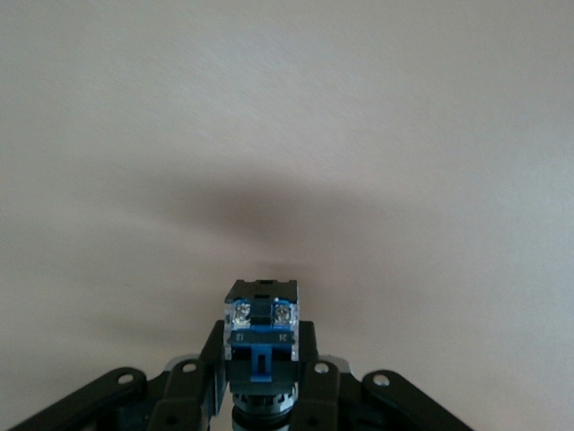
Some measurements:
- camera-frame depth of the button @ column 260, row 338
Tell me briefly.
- I'd estimate 13.1 cm.
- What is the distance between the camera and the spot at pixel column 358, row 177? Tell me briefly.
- Maybe 22.5 cm.
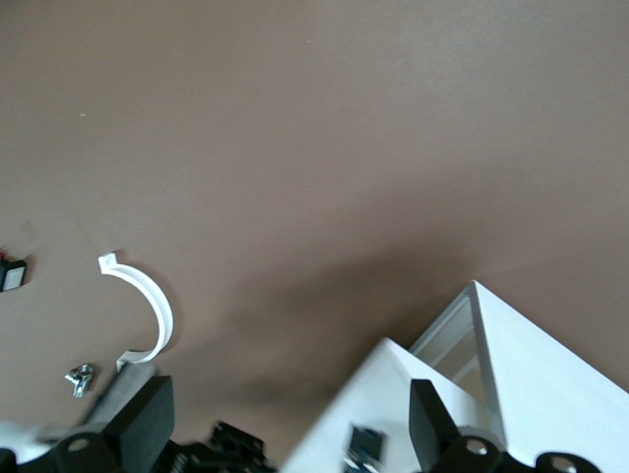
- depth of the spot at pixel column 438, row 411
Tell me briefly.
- I'd estimate 12.1 cm.
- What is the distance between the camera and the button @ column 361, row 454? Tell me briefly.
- Maybe 29.3 cm.
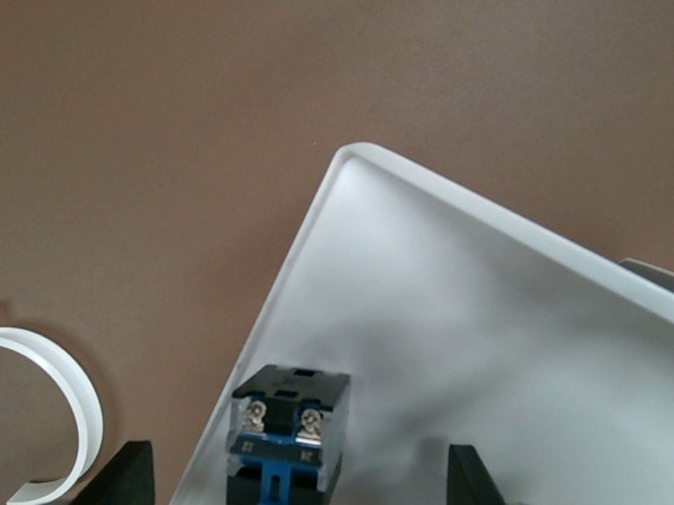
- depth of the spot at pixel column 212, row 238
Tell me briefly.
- I'd estimate 39.1 cm.
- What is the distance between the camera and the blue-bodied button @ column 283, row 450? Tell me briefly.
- Maybe 13.9 cm.
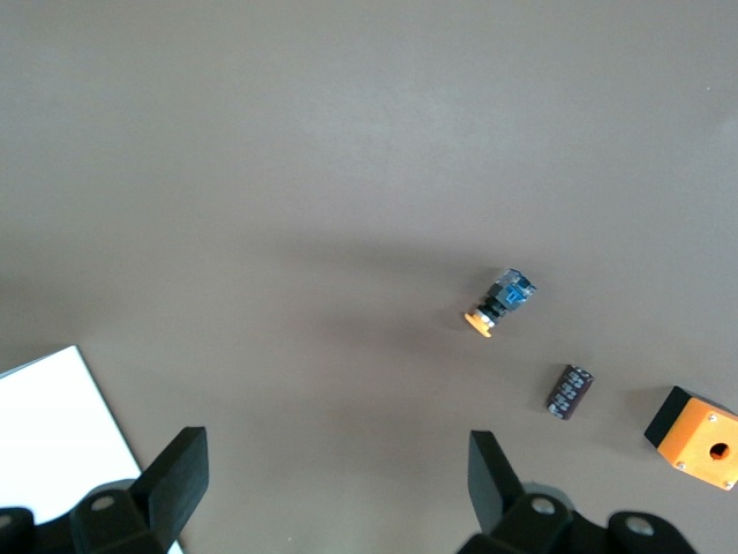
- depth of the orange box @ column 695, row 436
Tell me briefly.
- I'd estimate 48.8 cm.
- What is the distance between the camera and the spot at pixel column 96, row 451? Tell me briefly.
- Maybe 56.1 cm.
